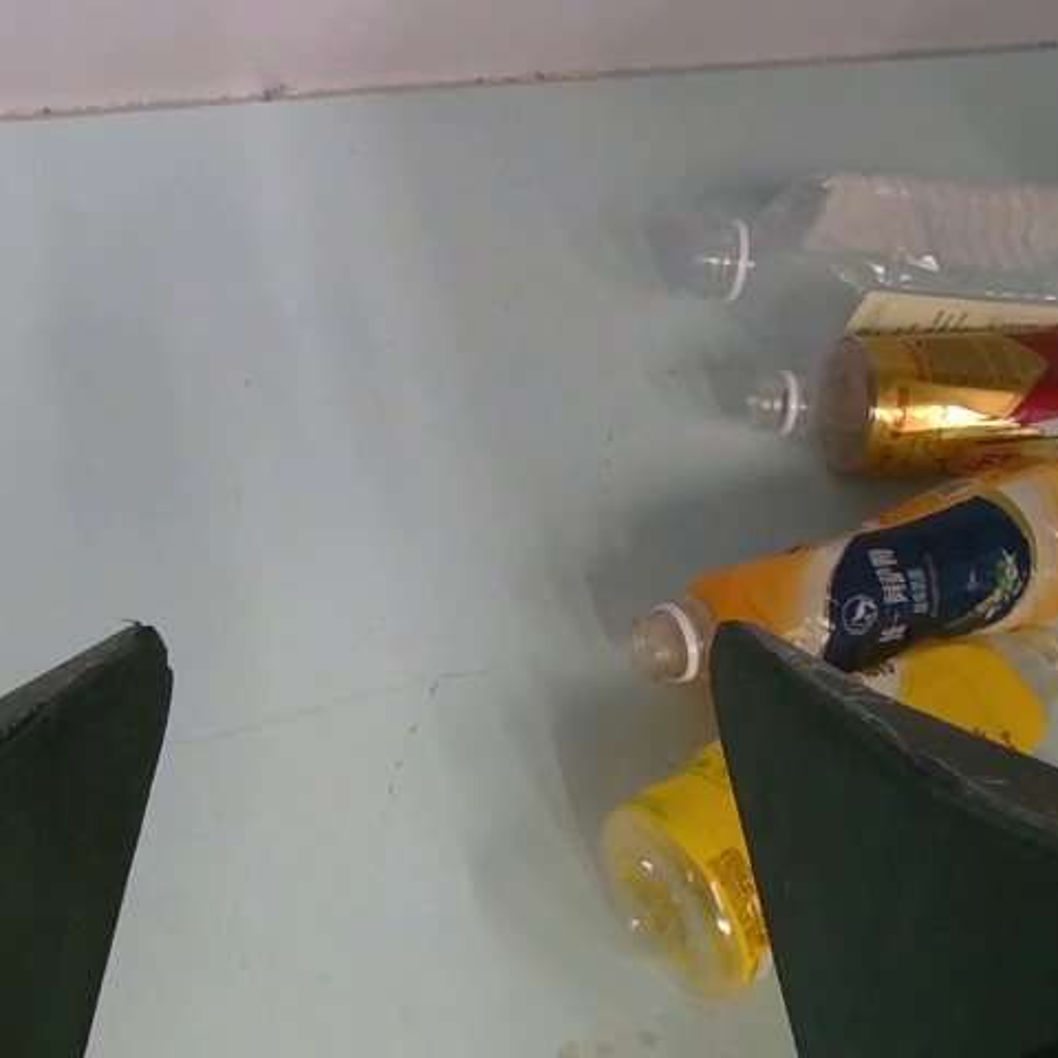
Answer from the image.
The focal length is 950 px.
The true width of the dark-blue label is 4.6 cm.
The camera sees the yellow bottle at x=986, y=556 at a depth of 37.5 cm.
